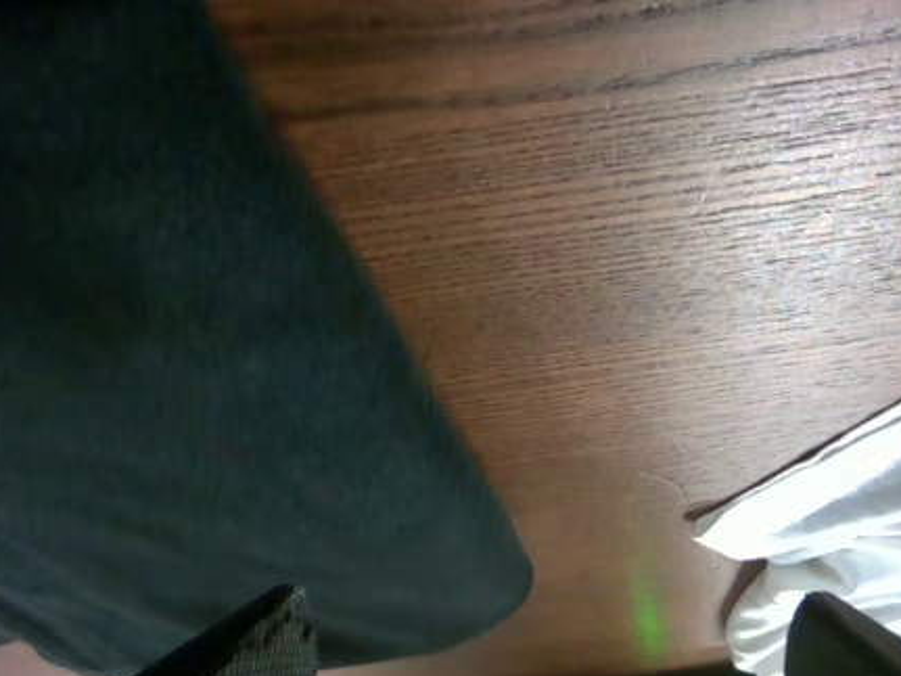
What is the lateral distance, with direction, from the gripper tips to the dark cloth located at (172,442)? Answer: It's 9.6 centimetres left.
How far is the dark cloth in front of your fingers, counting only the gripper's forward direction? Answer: It's 7.5 centimetres.
